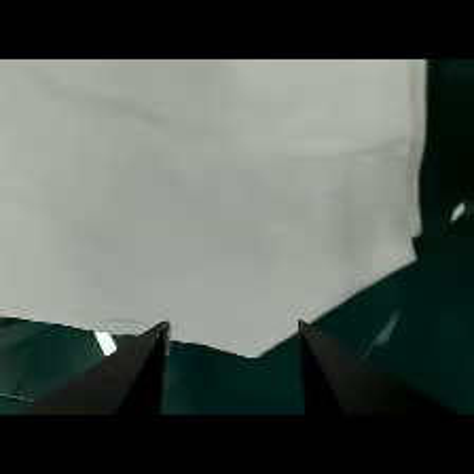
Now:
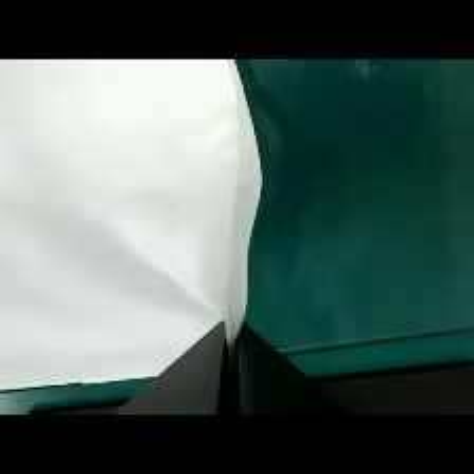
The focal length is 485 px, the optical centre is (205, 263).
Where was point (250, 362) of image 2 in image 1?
on the gripper
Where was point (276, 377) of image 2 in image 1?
on the gripper
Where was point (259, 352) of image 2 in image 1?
on the gripper
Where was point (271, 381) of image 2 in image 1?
on the gripper
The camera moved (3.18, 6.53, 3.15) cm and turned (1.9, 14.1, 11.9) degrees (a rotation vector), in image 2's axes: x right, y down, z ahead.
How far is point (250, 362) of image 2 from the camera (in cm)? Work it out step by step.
Same point in image 1: it moves with the camera, so can't triangulate
Depth by eye ≈ 13.0 cm
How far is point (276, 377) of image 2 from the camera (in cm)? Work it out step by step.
Same point in image 1: it moves with the camera, so can't triangulate
Depth by eye ≈ 11.9 cm
